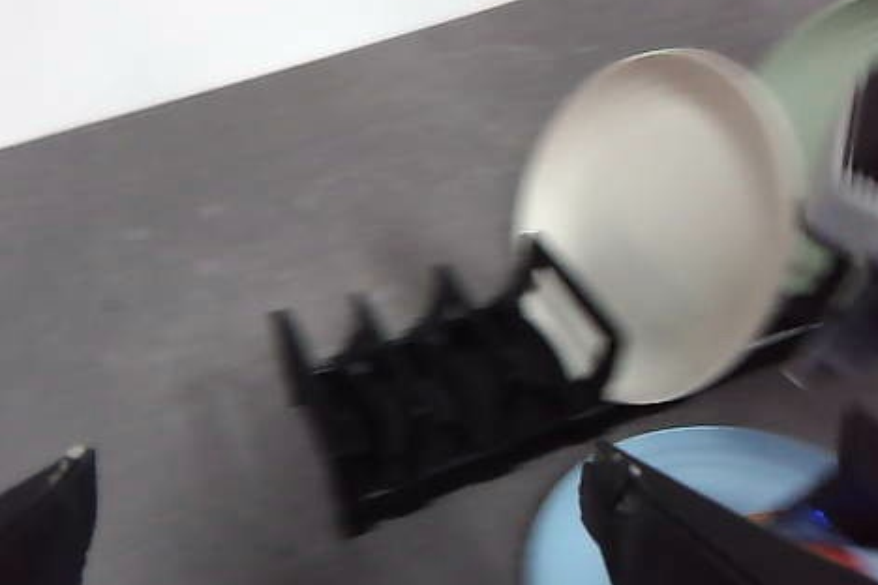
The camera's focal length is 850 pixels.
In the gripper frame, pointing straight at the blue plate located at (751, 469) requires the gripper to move down.
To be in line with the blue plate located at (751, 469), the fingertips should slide 0.22 m right.
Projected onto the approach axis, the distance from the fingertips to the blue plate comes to 0.29 m.
